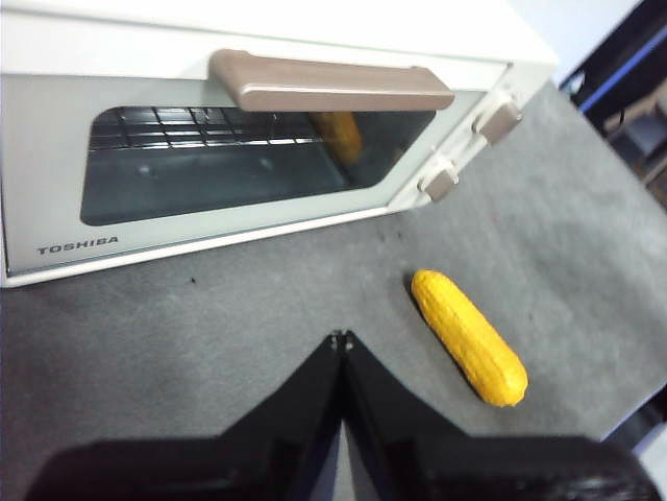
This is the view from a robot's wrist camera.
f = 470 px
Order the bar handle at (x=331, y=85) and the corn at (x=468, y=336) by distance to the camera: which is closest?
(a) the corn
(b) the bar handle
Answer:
(b)
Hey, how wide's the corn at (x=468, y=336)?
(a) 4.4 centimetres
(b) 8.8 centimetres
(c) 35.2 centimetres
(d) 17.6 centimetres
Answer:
(a)
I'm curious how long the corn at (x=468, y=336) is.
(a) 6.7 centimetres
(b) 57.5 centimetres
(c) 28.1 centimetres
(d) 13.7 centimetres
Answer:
(d)
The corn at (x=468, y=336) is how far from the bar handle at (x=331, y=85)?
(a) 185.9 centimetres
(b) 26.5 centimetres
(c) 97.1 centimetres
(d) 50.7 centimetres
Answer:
(b)
